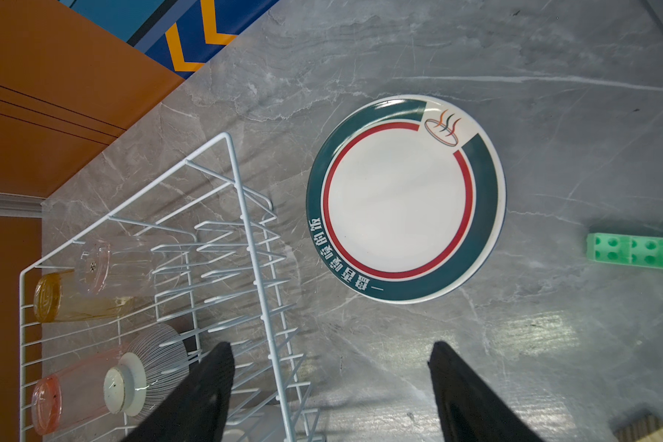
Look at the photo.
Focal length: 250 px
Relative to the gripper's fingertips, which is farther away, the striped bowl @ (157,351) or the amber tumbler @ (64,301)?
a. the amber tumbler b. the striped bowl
a.
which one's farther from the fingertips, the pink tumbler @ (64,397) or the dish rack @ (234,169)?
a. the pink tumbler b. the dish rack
a.
